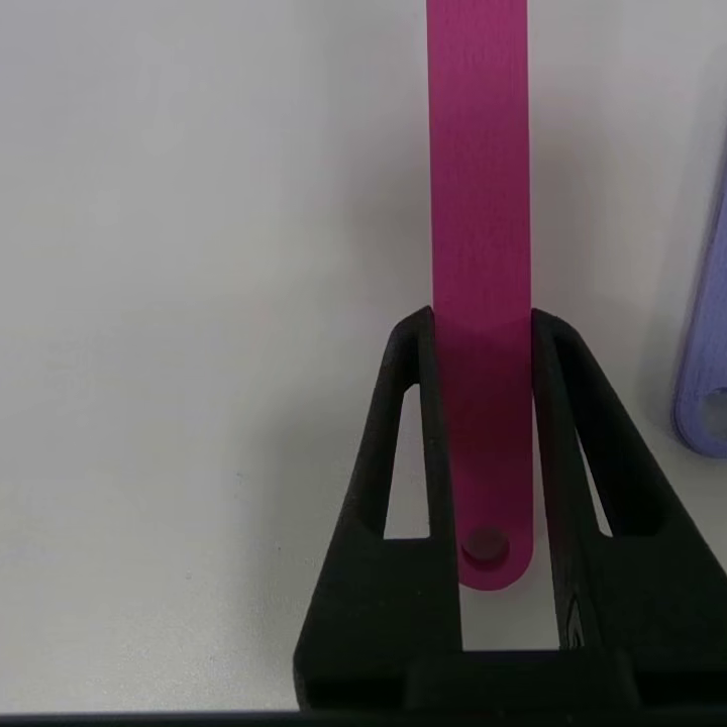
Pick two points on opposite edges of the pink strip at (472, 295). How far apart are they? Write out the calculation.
True size ≈ 1.7 cm
Edges: (432, 296), (530, 294)
Size in pixels = √((530 - 432)² + (296 - 294)²) = 98 px
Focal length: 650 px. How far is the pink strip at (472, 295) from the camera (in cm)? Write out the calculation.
Depth = focal length · true size / size in pixels = 650 · 1.7 / 98 = 11.3 cm
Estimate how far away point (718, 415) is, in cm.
13.0
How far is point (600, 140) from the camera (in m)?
0.14
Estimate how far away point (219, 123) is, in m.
0.16
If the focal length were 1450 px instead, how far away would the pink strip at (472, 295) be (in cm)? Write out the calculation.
Depth = focal length · true size / size in pixels = 1450 · 1.7 / 98 = 25.2 cm
